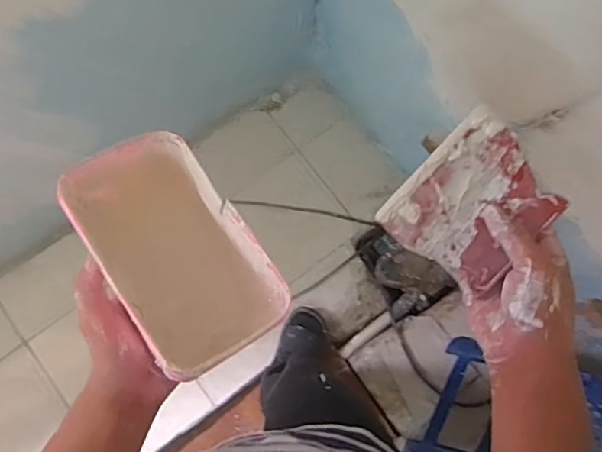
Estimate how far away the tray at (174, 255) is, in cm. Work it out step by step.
Opposite edges: (112, 146), (238, 350)
Actual size ≈ 20.2 cm
Size in the image = √((238 − 112)² + (350 − 146)²) = 240 px
Focal length ≈ 560 px
Distance = focal length × actual size ÷ size in the image = 560 × 20.2 ÷ 240 = 47.1 cm
